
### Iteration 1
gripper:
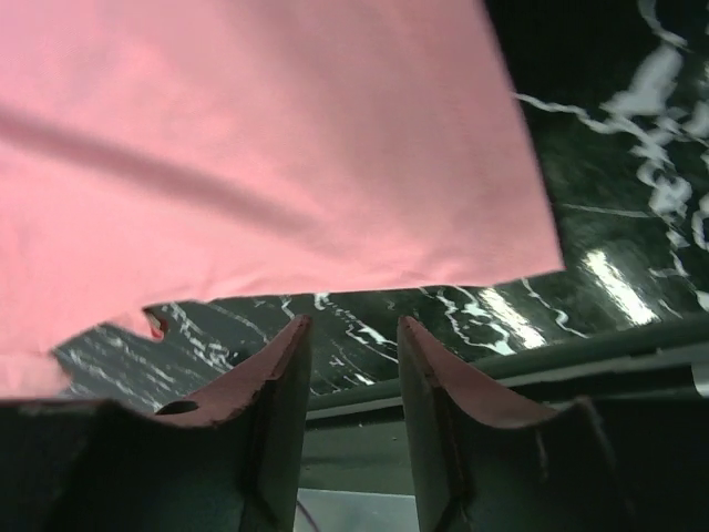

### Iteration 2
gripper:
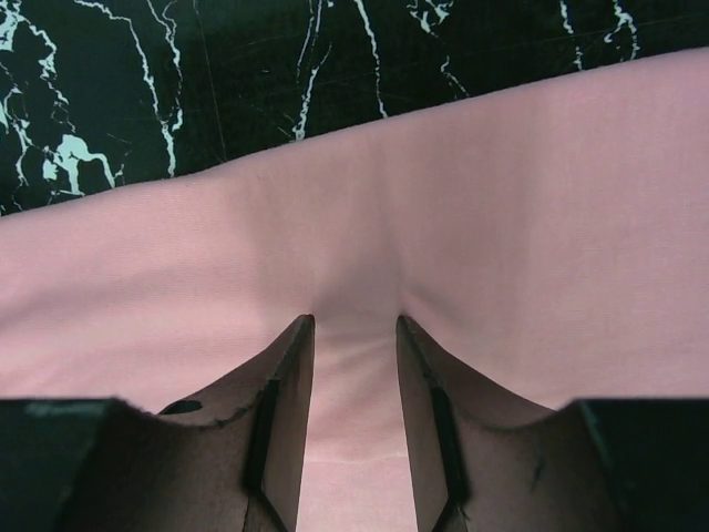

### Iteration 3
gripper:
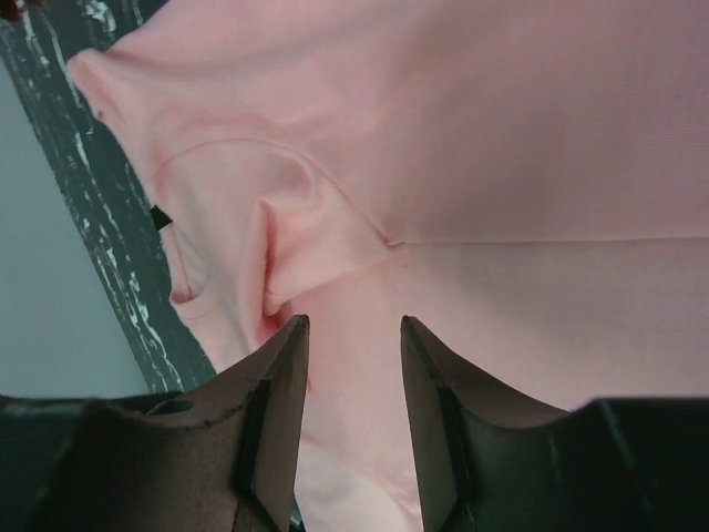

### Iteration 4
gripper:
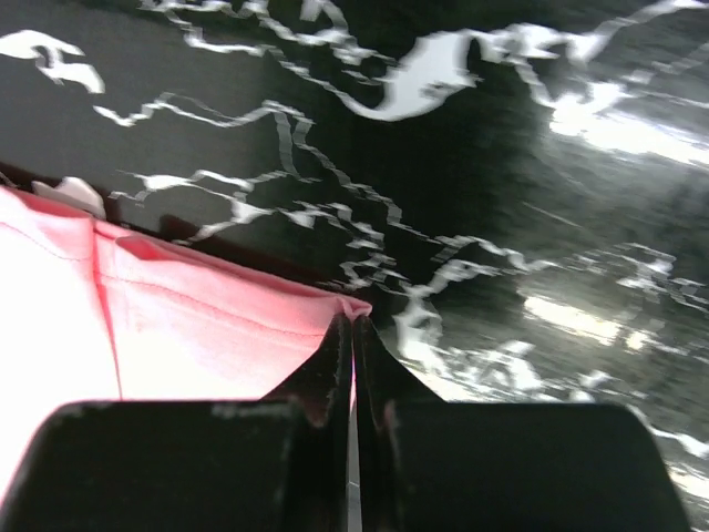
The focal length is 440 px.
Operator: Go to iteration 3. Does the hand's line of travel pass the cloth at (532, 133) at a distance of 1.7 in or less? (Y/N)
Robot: N
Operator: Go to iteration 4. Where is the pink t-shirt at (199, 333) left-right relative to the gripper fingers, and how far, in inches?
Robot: left 2.3 in
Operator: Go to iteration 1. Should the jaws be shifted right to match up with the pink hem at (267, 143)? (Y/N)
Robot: N
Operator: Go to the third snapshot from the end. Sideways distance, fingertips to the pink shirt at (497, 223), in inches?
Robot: right 1.8 in
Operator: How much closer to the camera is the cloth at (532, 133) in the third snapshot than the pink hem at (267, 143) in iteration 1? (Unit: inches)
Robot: 1.9 in
